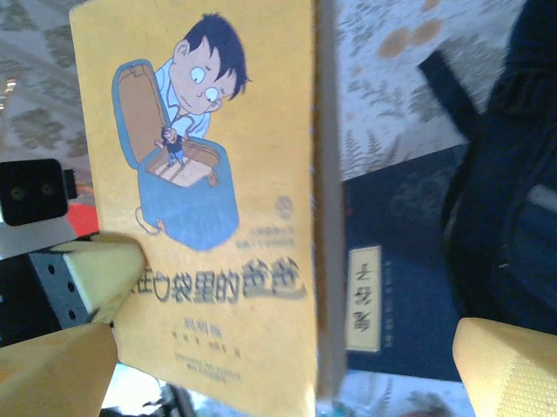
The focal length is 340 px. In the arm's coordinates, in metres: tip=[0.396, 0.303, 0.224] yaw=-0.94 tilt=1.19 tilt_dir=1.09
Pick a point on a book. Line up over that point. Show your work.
Book: pixel (210, 95)
Going straight down, the gripper lands at: (520, 373)
Error right in the image ≈ -0.023 m
Error up in the image ≈ 0.104 m
Image right, in the arm's axes = (cos(yaw), sin(yaw)) = (cos(-0.94), sin(-0.94)) = (0.590, -0.808)
Image up, in the arm's axes = (-sin(yaw), cos(yaw)) = (0.808, 0.590)
Move = error right × image right + error up × image up = -0.023 × (0.590, -0.808) + 0.104 × (0.808, 0.590) = (0.070, 0.080) m
New position = tip + move = (0.396, 0.303) + (0.070, 0.080) = (0.466, 0.383) m
Distance to move = √(0.070² + 0.080²) = 0.106 m
Lined up before the move (within 0.02 m)? 0.106 ≥ 0.02, so no
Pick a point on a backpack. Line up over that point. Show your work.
Backpack: pixel (499, 208)
Going straight down, the gripper lands at: (520, 373)
Error right in the image ≈ 0.030 m, ignoring height (the point only appears left of the landing spot because of the viewpoint)
Error up in the image ≈ 0.092 m
Image right, in the arm's axes = (cos(yaw), sin(yaw)) = (cos(-0.94), sin(-0.94)) = (0.590, -0.808)
Image up, in the arm's axes = (-sin(yaw), cos(yaw)) = (0.808, 0.590)
Move = error right × image right + error up × image up = 0.030 × (0.590, -0.808) + 0.092 × (0.808, 0.590) = (0.092, 0.030) m
New position = tip + move = (0.396, 0.303) + (0.092, 0.030) = (0.488, 0.333) m
Distance to move = √(0.092² + 0.030²) = 0.097 m
Lined up before the move (within 0.02 m)? 0.097 ≥ 0.02, so no
